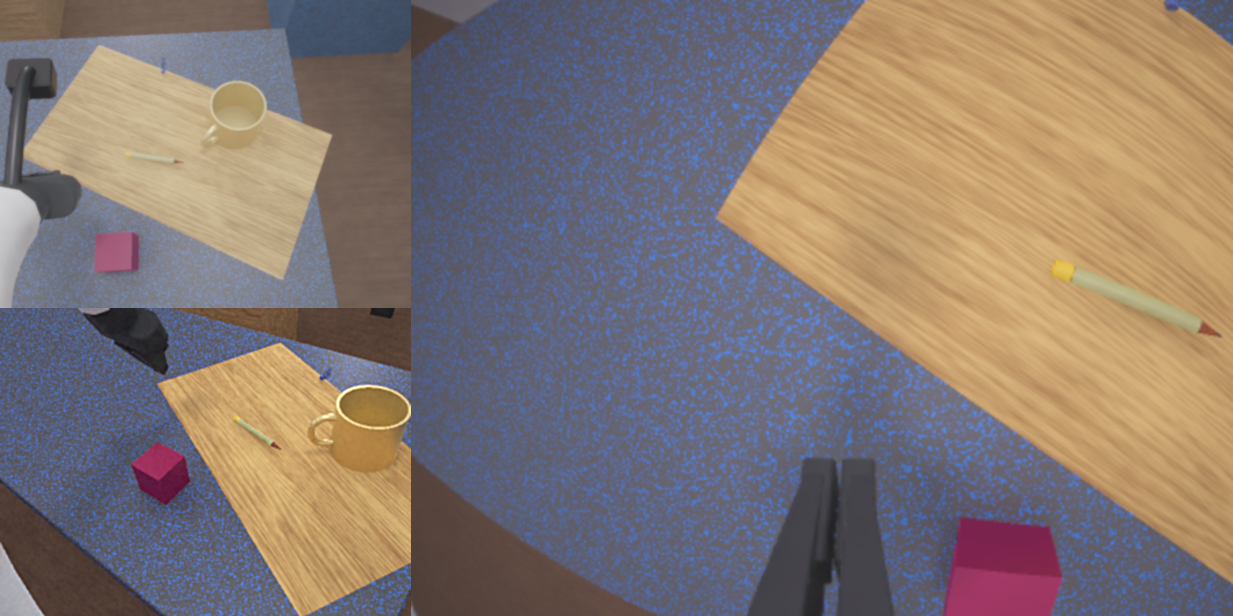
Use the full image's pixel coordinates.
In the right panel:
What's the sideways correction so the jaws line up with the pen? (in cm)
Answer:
Right 14 centimeters.
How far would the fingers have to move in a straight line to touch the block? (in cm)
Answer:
Approx. 12 centimeters.
